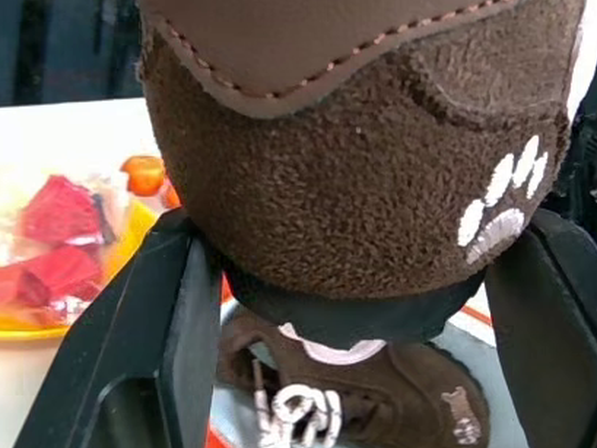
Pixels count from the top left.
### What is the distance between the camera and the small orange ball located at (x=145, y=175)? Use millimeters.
about 531 mm

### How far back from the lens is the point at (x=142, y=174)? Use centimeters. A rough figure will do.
about 53 cm

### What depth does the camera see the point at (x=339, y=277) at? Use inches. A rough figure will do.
about 3 in

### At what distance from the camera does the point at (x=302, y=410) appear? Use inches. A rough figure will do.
about 12 in

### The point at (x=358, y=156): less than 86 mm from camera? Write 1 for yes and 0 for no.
1

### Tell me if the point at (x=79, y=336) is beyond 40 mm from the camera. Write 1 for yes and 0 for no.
1

